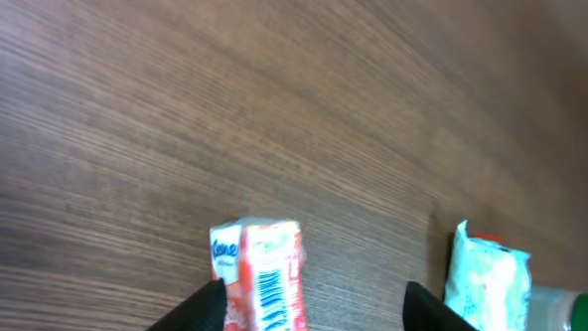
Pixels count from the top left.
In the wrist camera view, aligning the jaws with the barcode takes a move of 1.6 cm to the left and 3.7 cm down.
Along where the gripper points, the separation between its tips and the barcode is 2.0 cm.
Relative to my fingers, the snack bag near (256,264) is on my left.
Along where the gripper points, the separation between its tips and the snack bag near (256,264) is 3.1 cm.
